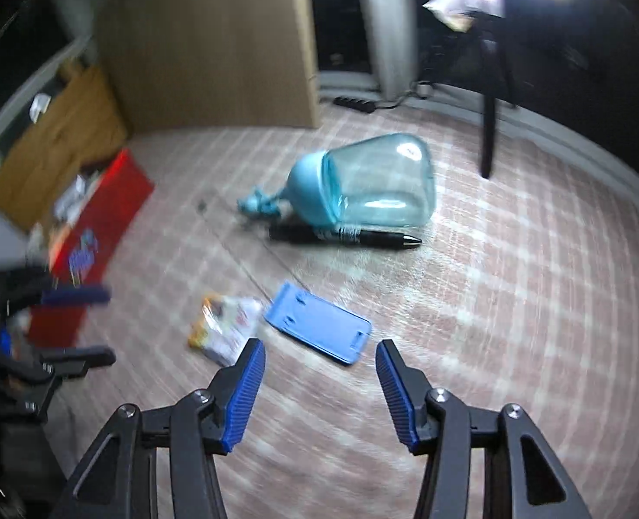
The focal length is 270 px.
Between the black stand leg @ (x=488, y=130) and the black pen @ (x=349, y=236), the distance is one hundred ninety-one millimetres.
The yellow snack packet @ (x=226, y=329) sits two hundred eight millimetres from the camera.
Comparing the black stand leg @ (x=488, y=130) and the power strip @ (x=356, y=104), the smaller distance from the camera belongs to the black stand leg.
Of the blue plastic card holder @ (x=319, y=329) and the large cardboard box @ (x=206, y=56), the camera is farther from the large cardboard box.
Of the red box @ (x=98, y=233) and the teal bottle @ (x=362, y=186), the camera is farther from the red box.
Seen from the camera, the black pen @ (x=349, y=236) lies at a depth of two hundred twenty millimetres.
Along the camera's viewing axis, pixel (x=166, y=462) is one hundred fifty-four millimetres out.
